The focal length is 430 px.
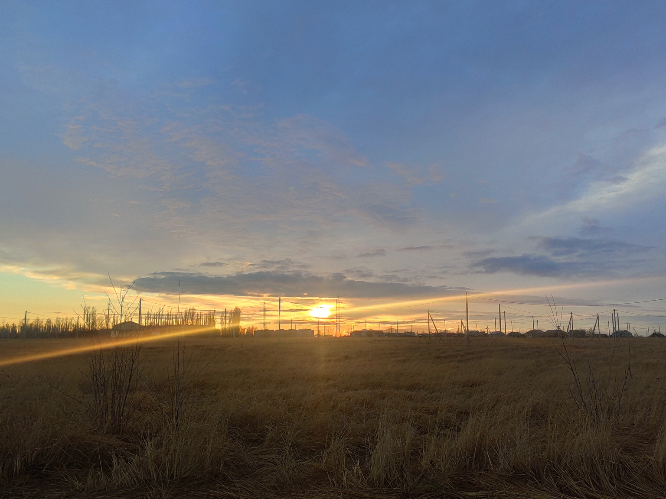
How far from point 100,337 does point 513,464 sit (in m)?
6.64

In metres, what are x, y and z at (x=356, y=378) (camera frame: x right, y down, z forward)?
(0.75, 4.41, 14.73)

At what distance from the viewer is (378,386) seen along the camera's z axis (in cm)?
1329

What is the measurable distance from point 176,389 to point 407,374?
35.4 ft

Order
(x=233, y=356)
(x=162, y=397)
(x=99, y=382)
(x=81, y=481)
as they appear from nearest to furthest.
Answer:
(x=81, y=481) < (x=99, y=382) < (x=162, y=397) < (x=233, y=356)

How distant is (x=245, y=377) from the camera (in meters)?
14.5

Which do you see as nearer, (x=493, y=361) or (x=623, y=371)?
(x=623, y=371)

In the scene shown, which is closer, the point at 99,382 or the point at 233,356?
the point at 99,382

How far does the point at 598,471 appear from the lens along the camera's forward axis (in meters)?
4.84

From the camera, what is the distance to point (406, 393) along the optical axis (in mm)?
11384

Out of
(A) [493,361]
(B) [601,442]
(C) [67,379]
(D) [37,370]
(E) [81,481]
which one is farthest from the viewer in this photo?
(A) [493,361]

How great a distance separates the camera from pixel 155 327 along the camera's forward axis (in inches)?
432

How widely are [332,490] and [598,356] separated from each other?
26.6 m

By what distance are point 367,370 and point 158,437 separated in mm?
12503

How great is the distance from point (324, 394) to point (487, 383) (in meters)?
5.83

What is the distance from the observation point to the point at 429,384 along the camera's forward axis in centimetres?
1328

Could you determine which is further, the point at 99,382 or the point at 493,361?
the point at 493,361

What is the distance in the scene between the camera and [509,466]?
4.95m

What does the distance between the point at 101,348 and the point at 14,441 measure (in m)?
2.13

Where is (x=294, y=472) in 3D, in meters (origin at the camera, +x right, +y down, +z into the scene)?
(-0.45, 2.51, 4.83)

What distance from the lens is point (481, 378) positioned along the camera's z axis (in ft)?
48.4

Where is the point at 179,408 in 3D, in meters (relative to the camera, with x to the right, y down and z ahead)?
(-2.24, 2.33, 6.17)

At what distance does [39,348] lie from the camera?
134ft
